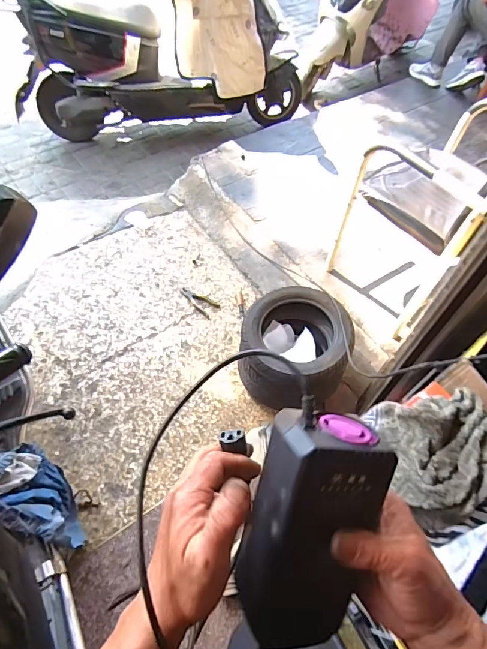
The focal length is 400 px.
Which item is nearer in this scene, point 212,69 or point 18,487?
point 18,487

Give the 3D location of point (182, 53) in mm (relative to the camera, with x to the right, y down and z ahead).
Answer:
(-324, -1429, 2087)

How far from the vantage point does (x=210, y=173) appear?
1.95 meters

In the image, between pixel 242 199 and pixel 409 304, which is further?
pixel 242 199

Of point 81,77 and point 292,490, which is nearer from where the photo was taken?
point 292,490

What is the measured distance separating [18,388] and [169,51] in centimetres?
204.5

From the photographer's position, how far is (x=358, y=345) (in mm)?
1483

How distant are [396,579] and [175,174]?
2.42 m

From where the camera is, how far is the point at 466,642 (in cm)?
27.5

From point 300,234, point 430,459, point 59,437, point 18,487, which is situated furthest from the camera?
point 300,234

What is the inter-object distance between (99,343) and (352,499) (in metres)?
1.42

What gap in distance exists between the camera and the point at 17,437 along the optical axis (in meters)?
1.08

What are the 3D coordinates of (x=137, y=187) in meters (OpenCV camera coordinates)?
(-0.614, -0.795, 2.301)

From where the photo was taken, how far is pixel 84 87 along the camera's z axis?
2175 millimetres

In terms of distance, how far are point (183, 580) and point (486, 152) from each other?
262.1cm

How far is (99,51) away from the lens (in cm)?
220.9

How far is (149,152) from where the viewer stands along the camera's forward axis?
2.49 meters

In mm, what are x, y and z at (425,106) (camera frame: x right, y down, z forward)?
(1077, -1290, 2347)

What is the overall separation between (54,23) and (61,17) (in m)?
0.06

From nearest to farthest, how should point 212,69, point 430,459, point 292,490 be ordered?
point 292,490 < point 430,459 < point 212,69

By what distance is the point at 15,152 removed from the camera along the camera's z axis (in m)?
2.37

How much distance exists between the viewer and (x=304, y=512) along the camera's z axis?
273 millimetres

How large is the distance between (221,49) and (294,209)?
995 mm
